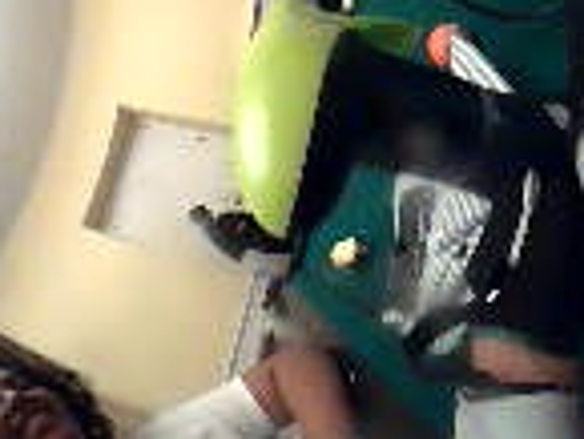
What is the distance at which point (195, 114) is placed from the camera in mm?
3355

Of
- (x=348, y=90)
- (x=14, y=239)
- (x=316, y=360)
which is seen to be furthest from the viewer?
(x=14, y=239)

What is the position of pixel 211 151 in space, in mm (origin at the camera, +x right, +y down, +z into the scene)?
(-914, -786, 3454)

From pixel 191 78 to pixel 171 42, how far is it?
0.467 meters

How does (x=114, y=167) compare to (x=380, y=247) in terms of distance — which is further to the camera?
(x=114, y=167)

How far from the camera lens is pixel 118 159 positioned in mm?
3306

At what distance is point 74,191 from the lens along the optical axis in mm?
2972

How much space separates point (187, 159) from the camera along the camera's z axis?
342.1 centimetres

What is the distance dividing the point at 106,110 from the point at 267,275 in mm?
2743

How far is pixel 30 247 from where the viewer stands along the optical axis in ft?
8.604

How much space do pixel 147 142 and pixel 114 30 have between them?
1.404m

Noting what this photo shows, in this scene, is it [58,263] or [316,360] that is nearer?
[316,360]

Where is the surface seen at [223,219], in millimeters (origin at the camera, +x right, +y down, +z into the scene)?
(-650, 7, 2973)

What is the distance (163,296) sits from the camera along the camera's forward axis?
2848 mm

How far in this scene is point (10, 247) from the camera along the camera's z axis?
255.4cm

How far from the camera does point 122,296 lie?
2.732m

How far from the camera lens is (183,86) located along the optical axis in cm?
314.7

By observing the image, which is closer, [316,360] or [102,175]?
[316,360]

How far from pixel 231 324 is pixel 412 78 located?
3.082 metres

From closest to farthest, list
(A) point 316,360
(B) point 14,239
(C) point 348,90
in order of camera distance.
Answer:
(C) point 348,90, (A) point 316,360, (B) point 14,239

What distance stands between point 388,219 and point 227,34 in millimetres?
3102

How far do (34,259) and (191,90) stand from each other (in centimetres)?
257.1

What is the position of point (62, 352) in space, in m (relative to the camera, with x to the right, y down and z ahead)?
(-2.036, 1.330, 2.316)
